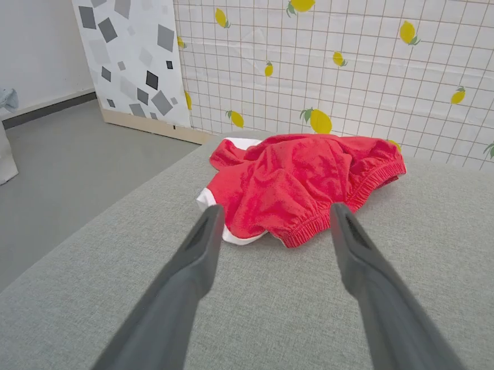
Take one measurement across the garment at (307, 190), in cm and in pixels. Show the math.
True span: about 17.8 cm
Endpoints: (202, 190), (372, 190)
Span in the image = 372 - 202 = 170 px
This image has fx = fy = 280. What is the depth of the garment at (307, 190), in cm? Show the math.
Distance from the camera = focal length * true span / span in the image = 280 * 17.8 / 170 = 29.3 cm
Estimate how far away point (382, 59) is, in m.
0.808
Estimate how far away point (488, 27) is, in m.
0.674
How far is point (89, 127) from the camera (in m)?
1.465
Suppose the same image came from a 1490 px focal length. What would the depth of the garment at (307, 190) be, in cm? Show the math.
Distance from the camera = focal length * true span / span in the image = 1490 * 17.8 / 170 = 156.0 cm
